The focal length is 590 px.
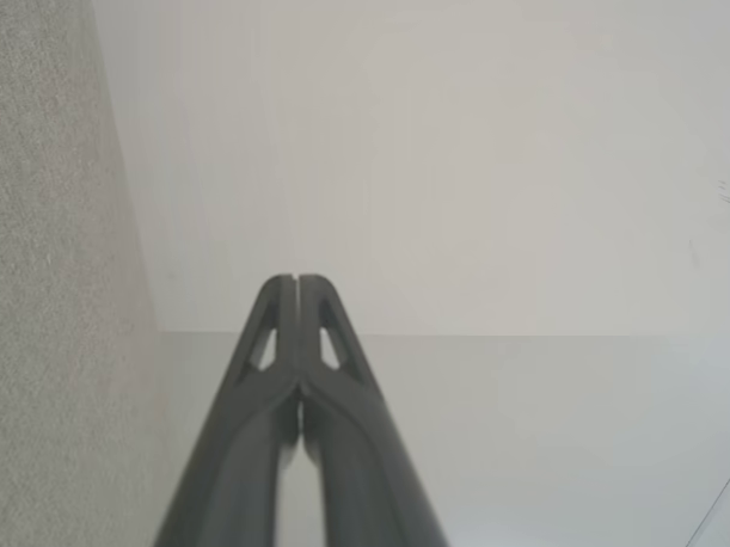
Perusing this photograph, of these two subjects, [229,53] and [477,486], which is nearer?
[229,53]

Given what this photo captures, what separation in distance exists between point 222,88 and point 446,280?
0.343 meters

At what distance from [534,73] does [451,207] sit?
0.167m

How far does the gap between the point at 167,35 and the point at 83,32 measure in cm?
24.7

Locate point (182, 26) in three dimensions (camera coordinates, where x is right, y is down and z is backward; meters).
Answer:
(-0.177, -0.240, -0.537)

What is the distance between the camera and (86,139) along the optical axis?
1.064 ft

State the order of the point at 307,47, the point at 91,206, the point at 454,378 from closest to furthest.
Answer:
the point at 91,206, the point at 307,47, the point at 454,378

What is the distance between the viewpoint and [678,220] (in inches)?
25.80

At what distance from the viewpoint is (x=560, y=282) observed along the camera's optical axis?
0.717 metres

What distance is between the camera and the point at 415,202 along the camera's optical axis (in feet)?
2.144

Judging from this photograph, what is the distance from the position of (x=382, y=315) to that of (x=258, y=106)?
0.314 metres

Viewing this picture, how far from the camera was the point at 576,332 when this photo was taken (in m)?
0.764

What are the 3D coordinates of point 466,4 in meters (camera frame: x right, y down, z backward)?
(0.093, -0.244, -0.519)

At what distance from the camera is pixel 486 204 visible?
65.3cm

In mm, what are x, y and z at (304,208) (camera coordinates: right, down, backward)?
(-69, -74, -666)

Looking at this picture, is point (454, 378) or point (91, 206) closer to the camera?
point (91, 206)

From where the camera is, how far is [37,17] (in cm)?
25.6

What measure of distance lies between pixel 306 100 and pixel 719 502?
0.959 meters

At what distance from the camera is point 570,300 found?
0.732 meters

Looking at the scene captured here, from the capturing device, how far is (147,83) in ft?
1.883

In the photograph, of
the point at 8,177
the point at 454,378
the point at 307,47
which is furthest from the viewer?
the point at 454,378

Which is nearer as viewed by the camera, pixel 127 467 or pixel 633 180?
pixel 127 467

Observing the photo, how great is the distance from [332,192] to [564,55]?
27.1cm
